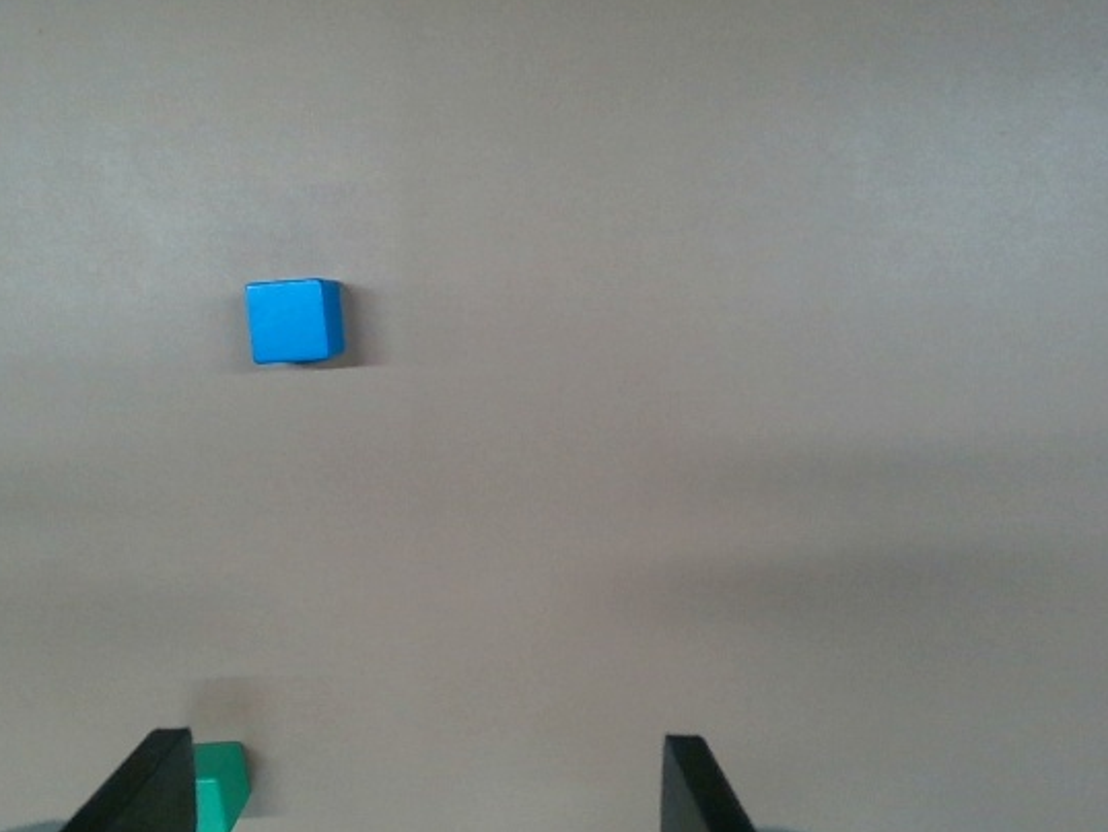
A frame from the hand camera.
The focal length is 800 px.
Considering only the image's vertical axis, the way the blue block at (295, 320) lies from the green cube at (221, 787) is up.
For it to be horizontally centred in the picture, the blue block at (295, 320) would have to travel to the right.
